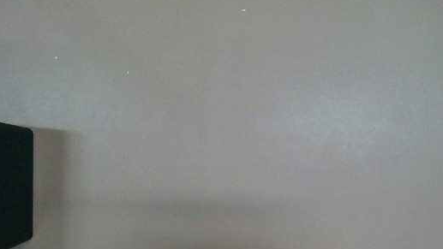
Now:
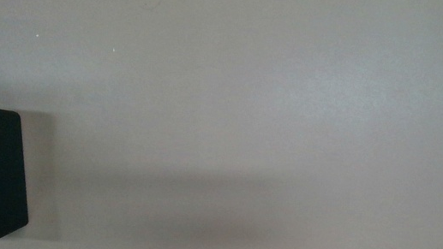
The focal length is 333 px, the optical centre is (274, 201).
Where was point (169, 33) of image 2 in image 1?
[181, 58]
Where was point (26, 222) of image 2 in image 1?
[31, 237]
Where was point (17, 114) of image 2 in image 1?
[30, 130]
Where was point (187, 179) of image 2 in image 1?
[193, 197]
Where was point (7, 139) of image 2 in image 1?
[19, 154]
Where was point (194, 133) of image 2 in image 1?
[201, 152]
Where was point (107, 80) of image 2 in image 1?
[120, 100]
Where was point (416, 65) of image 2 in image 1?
[415, 93]
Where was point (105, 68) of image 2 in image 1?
[119, 89]
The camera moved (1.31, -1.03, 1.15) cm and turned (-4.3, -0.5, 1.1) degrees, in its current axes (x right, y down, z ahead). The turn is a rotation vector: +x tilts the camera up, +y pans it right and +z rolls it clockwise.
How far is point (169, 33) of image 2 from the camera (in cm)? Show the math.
Same point in image 1: (181, 58)
Lens distortion: small
Without the rotation = (181, 58) rotated by (4.3, 0.5, -1.1) degrees = (178, 30)
Shift in x = 178 - 169 = 9 px, too small to triangulate
Estimated depth ≈ 56.6 cm
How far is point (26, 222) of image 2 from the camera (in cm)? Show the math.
Same point in image 1: (31, 237)
Lens distortion: small
Without the rotation = (31, 237) rotated by (4.3, 0.5, -1.1) degrees = (37, 216)
Shift in x = 37 - 26 = 11 px
Pixels from centre = 37 - 274 = -237 px
Depth = (focal length × move right - pixels from centre × move ahead) / shift = (333 × 1.31 - (-237) × 1.15) / 11 = (436.23 - (-272.55)) / 11 = 708.78 / 11 = 64.4 cm
